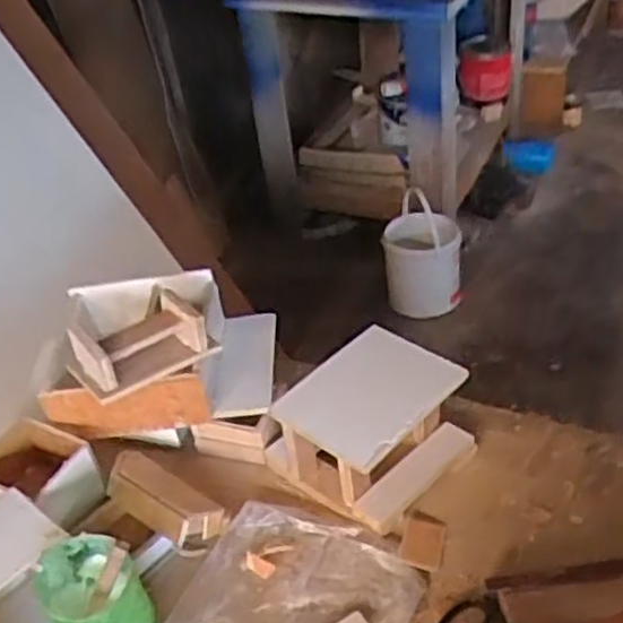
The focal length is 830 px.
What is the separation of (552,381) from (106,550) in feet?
6.015

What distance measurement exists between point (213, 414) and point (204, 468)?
0.163ft

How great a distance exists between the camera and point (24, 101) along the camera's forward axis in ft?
4.433

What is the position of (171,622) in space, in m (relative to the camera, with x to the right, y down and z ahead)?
(-0.089, 0.198, 0.514)

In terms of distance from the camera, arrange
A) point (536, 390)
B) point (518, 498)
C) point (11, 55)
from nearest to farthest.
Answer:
point (518, 498), point (11, 55), point (536, 390)

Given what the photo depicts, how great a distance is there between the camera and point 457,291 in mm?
2797

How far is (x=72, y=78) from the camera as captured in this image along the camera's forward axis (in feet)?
5.881

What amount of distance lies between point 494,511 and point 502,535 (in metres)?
0.021

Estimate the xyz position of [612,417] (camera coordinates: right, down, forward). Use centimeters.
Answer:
(82.4, 29.1, 219.8)

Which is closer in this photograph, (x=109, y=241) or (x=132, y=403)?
(x=132, y=403)

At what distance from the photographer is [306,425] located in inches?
22.04

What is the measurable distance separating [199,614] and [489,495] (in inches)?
8.76

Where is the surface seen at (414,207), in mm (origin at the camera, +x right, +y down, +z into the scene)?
(360, -357, 2907)

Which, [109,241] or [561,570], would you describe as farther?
[109,241]

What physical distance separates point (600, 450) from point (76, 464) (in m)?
0.390

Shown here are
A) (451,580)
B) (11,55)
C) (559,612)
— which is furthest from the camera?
(11,55)

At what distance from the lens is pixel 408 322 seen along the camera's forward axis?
282.1 cm

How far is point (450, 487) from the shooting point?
59.9 cm

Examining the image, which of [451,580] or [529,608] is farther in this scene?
[451,580]

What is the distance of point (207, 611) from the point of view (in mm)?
527

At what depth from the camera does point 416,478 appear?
1.969 ft

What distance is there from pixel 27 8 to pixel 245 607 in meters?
1.481

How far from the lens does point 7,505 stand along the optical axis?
1.778 feet
